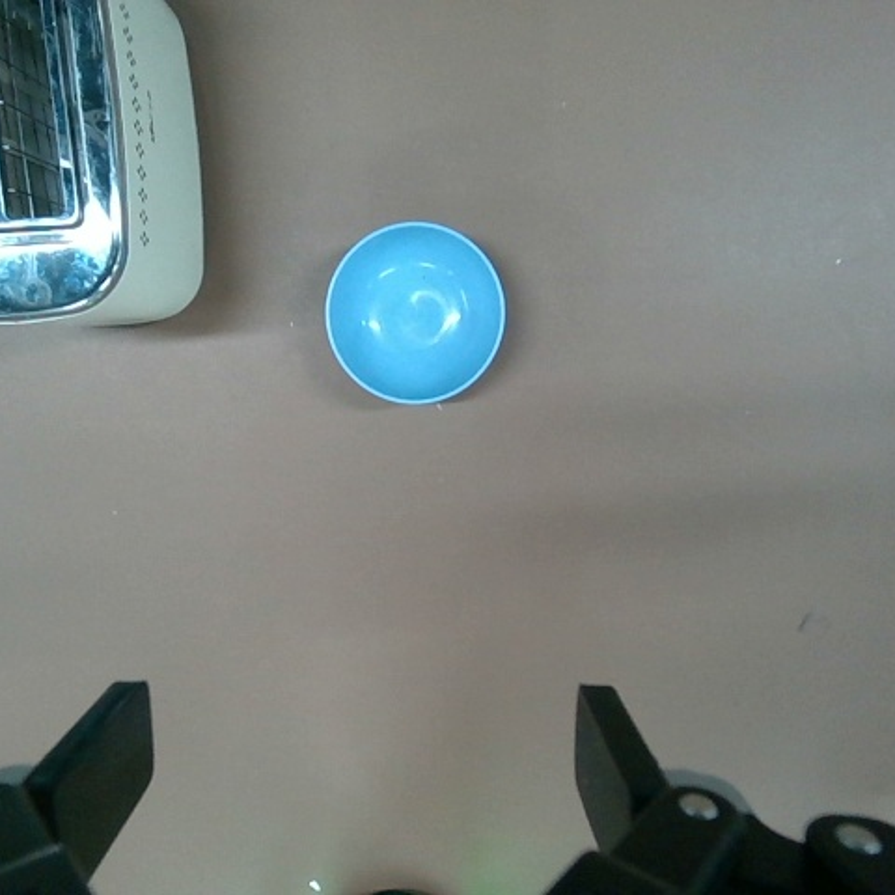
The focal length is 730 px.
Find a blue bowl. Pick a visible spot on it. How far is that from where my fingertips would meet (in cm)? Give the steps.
Where the fingertips would meet: at (363, 728), depth ~ 16.4 cm
Blue bowl: at (416, 306), depth ~ 57.4 cm
Forward = object depth - fingertip depth = 57.4 - 16.4 = 41.0 cm
Right of the fingertips ~ 1.7 cm
Down from the fingertips ~ -18.0 cm
Distance = sqrt(forward**2 + right**2 + down**2) = sqrt(41.0**2 + 1.7**2 + (-18.0)**2) = 44.8 cm
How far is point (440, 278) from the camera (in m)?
0.566
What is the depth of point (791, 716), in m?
0.649
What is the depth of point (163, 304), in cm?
52.7
